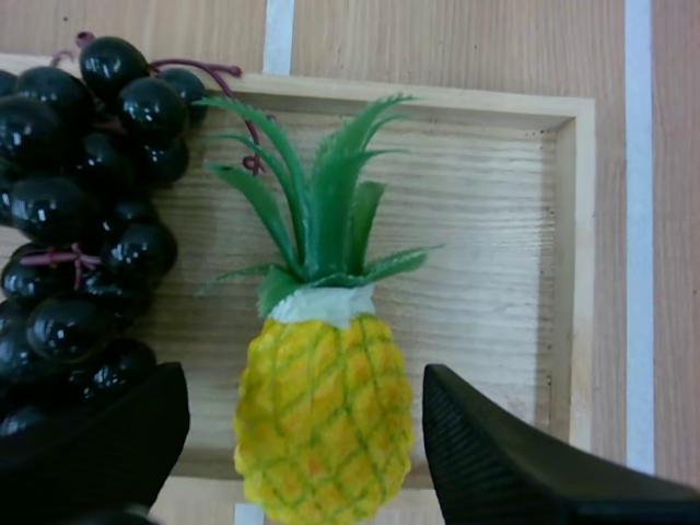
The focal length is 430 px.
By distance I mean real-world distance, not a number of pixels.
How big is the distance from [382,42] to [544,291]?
0.131 m

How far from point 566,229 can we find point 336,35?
0.130m

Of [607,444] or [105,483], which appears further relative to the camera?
[607,444]

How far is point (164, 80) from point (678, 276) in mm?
220

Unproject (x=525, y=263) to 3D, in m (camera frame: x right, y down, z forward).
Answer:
(0.071, -0.001, 0.176)

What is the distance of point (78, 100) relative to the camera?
5.09 inches

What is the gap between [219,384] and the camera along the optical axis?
17.0cm

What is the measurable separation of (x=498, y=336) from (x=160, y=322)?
0.138 meters

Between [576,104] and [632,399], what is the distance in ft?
0.418

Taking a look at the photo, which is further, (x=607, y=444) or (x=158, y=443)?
(x=607, y=444)

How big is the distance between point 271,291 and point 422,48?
134mm

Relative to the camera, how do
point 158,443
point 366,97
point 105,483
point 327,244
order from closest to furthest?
1. point 105,483
2. point 158,443
3. point 327,244
4. point 366,97

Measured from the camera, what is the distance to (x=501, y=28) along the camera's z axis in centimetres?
19.1

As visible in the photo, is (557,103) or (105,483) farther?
(557,103)

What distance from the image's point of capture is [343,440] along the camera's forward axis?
0.375ft

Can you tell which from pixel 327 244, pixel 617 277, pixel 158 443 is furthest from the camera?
pixel 617 277

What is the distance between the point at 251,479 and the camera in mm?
120

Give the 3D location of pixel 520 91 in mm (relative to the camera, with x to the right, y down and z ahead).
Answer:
(74, -79, 190)

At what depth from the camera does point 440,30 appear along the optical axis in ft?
0.626

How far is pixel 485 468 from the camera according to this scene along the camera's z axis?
7.3 centimetres

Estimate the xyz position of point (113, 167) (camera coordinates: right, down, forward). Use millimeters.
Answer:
(-76, -31, 133)

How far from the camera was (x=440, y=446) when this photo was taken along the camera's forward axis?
0.101 metres

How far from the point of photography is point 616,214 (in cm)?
18.7
